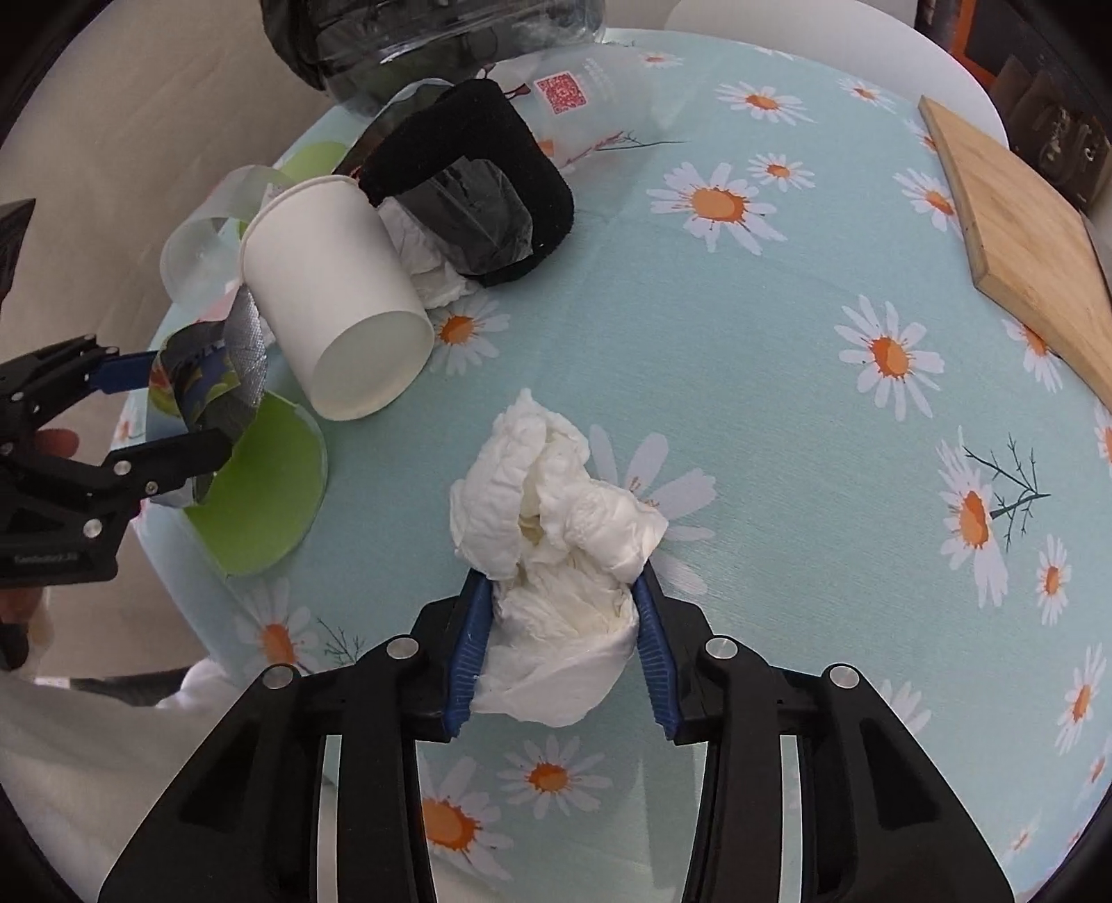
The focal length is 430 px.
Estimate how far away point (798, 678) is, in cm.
6.9
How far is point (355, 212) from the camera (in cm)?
13.5
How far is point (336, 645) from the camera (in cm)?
14.3
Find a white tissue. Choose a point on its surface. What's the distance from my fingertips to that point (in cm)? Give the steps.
Where the fingertips would meet: at (557, 579), depth ~ 12.9 cm
White tissue: at (561, 540), depth ~ 10.8 cm
Forward = object depth - fingertip depth = 10.8 - 12.9 = -2.1 cm
Right of the fingertips ~ 0.1 cm
Down from the fingertips ~ -1.6 cm
Total distance = sqrt(forward**2 + right**2 + down**2) = sqrt((-2.1)**2 + 0.1**2 + (-1.6)**2) = 2.6 cm
